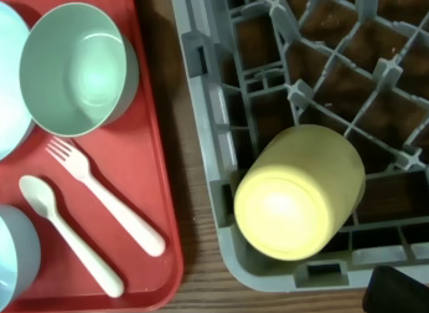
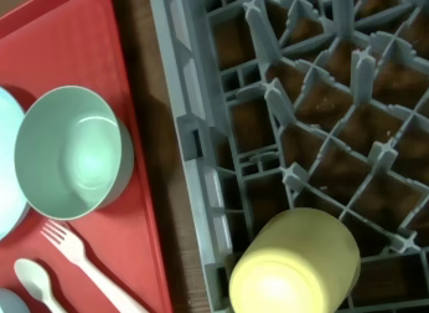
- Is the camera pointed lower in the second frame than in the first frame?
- no
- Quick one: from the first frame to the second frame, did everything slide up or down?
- down
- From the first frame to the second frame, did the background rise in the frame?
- no
